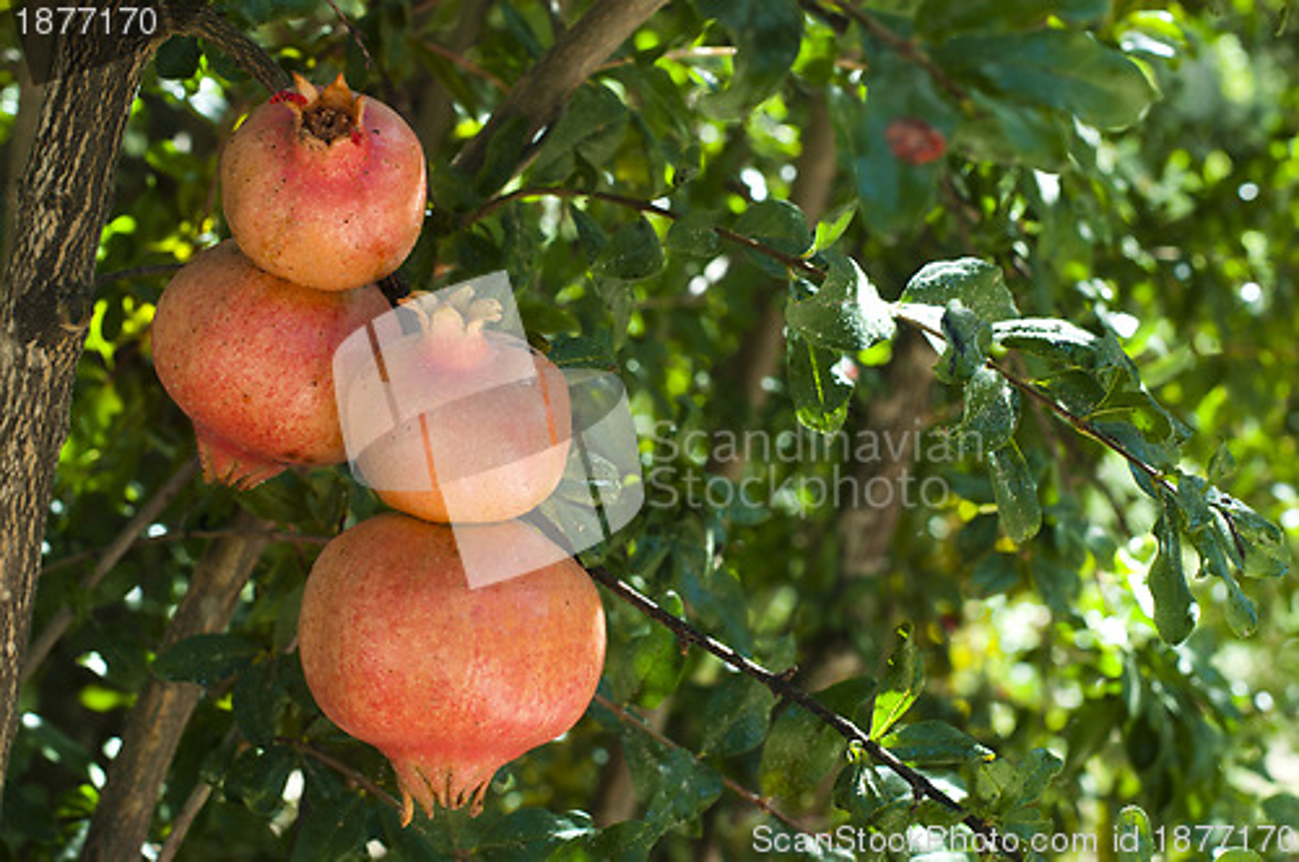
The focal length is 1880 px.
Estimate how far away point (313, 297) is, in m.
0.616
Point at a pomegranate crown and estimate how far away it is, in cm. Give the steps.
Position in the image: (453, 320)
Opposite edges: (401, 305), (500, 320)
Size in pixels = √((500 − 401)² + (320 − 305)²) = 100 px
True size ≈ 3.2 cm
Distance from the camera = focal length × true size ÷ size in pixels = 1880 × 3.2 ÷ 100 = 60.2 cm
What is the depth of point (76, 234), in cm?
63.4
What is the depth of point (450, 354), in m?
0.608
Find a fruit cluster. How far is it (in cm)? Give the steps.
Position in the image: (414, 453)
Opposite edges: (263, 105), (502, 764)
Size in pixels = √((502 − 263)² + (764 − 105)²) = 701 px
True size ≈ 22.5 cm
Distance from the camera = focal length × true size ÷ size in pixels = 1880 × 22.5 ÷ 701 = 60.3 cm
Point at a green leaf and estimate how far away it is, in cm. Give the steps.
Position in the image: (1056, 73)
Opposite edges: (936, 48), (1154, 97)
Size in pixels = √((1154 − 936)² + (97 − 48)²) = 223 px
True size ≈ 5.9 cm
Distance from the camera = focal length × true size ÷ size in pixels = 1880 × 5.9 ÷ 223 = 49.7 cm
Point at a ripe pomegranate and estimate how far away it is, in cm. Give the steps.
Position in the image: (450, 650)
Opposite edges: (302, 611), (596, 684)
Size in pixels = √((596 − 302)² + (684 − 611)²) = 303 px
True size ≈ 9.6 cm
Distance from the camera = focal length × true size ÷ size in pixels = 1880 × 9.6 ÷ 303 = 59.6 cm
